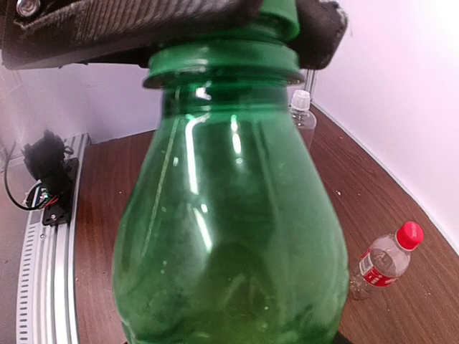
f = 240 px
(1) Which way, left or right, should the white cap @ (302, 97) be dragged across the image to reach the bulging green bottle @ (232, 256)?
Solution: left
(2) If the robot moves its gripper to the left, does the gripper head away from the short bottle @ (384, 261)? (yes/no)
Solution: yes
(3) Tell me if the red label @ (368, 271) is on the right or left side of the gripper as shown in the photo.
Solution: right
